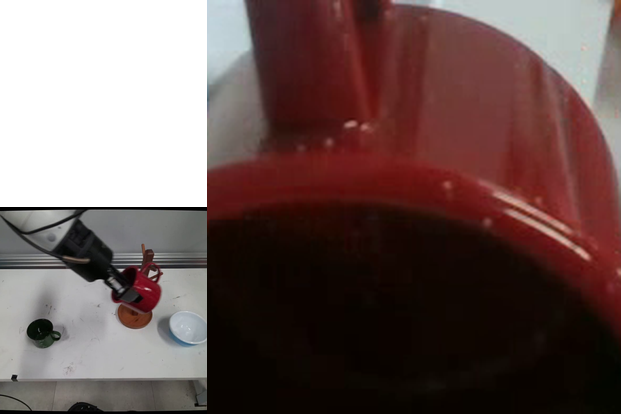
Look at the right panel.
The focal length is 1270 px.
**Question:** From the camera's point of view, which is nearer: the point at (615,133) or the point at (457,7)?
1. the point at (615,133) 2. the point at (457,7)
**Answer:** 2. the point at (457,7)

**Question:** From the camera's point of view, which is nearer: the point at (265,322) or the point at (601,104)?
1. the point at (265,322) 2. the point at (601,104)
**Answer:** 1. the point at (265,322)

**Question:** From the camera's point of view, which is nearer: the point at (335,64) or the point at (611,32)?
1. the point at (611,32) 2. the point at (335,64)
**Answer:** 2. the point at (335,64)

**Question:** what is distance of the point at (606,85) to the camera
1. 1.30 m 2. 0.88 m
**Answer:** 1. 1.30 m

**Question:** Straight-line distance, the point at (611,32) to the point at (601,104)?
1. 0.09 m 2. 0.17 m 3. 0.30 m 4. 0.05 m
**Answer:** 1. 0.09 m

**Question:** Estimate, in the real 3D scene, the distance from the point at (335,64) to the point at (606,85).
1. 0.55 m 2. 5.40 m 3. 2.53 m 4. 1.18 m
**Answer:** 4. 1.18 m

